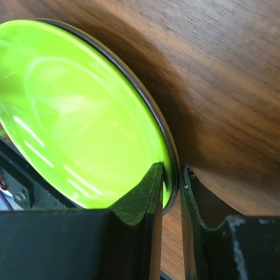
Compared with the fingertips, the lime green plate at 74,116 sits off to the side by 6.9 centimetres left.
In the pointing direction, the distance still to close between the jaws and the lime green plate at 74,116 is 4.3 centimetres.
